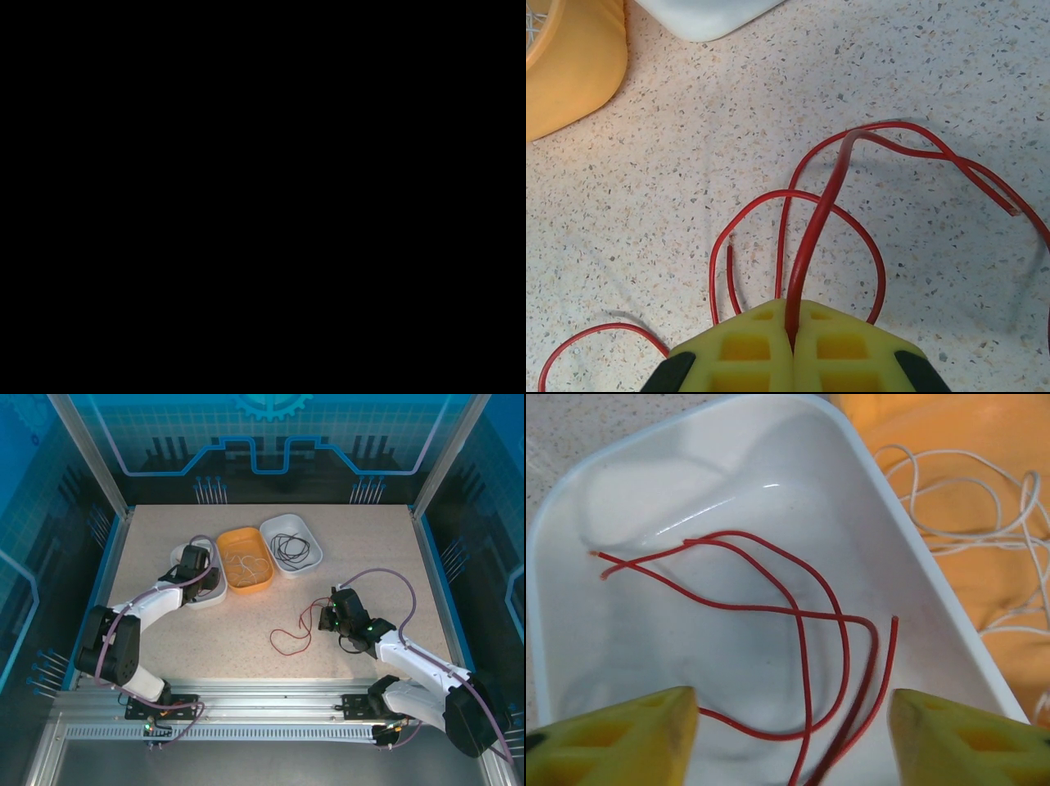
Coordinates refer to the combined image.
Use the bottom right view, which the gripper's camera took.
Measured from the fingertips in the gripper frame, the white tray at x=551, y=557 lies 118 mm left, 17 mm up and 74 mm forward.
